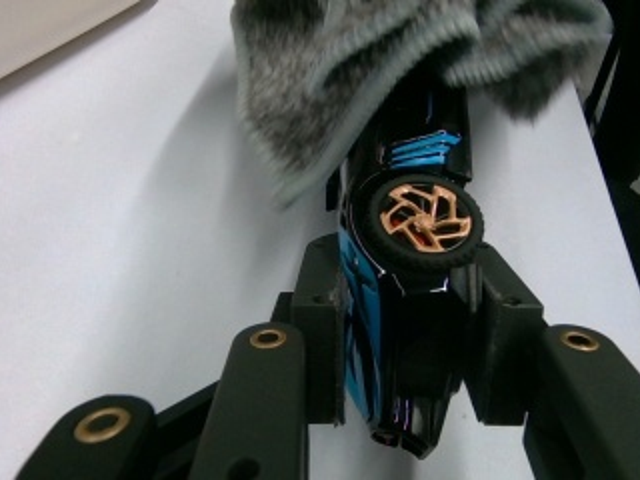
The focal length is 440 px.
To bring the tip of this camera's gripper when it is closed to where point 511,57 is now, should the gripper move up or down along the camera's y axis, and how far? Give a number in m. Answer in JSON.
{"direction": "up", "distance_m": 0.051}

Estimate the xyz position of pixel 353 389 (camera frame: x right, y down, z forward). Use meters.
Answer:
(0.007, 0.031, 0.089)

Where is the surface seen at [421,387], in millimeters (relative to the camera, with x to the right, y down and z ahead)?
(19, 28, 80)

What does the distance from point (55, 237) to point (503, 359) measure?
150 millimetres

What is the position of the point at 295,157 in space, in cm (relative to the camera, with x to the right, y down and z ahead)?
(-0.7, -2.3, 12.0)

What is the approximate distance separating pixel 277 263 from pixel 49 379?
7.3 centimetres

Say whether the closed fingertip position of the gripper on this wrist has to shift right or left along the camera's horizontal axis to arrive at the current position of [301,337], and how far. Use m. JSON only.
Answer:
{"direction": "left", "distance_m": 0.023}

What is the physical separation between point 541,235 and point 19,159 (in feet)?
0.669

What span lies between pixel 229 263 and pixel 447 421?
0.281ft

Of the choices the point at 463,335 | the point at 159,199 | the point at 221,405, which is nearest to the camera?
the point at 221,405

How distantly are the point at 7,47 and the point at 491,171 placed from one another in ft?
0.679

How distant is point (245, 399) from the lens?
5.7 centimetres

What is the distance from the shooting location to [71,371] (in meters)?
0.130

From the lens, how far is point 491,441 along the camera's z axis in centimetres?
11.8

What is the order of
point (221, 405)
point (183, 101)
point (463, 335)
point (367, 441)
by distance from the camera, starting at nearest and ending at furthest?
point (221, 405) < point (463, 335) < point (367, 441) < point (183, 101)

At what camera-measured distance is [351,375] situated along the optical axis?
8.9 cm

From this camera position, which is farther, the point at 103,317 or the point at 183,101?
the point at 183,101

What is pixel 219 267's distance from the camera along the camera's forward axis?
0.494 ft

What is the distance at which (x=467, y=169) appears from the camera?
0.090 meters

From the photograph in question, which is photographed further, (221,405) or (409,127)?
(409,127)

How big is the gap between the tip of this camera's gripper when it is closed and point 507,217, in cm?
7.8

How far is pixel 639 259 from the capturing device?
0.255m

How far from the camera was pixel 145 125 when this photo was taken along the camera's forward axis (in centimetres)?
19.1

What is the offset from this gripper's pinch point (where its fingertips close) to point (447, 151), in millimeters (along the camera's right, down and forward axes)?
(7, -26, -22)

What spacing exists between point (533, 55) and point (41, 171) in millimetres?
174

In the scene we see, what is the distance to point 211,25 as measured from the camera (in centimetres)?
23.8

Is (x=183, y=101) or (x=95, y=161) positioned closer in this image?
(x=95, y=161)
